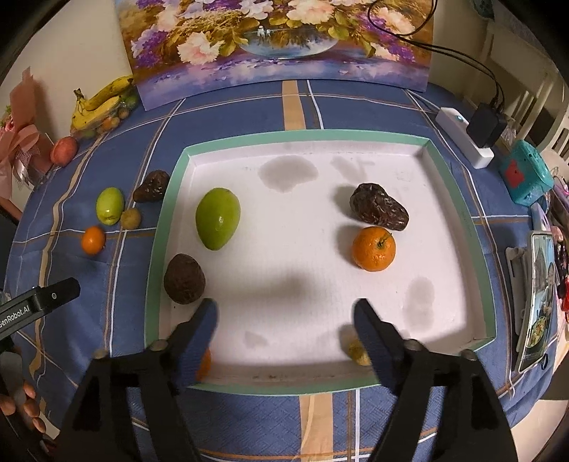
- camera depth of the spot at pixel (154, 257): 6.3 inches
- nearer item, the spot at pixel (368, 286) vs the spot at pixel (230, 143): the spot at pixel (368, 286)
- range offset the spot at pixel (119, 233) behind the spot at pixel (326, 371): 2.5 inches
- the spot at pixel (372, 70) distance to camera: 11.0 inches
- the spot at pixel (328, 240) camera depth: 7.2 inches
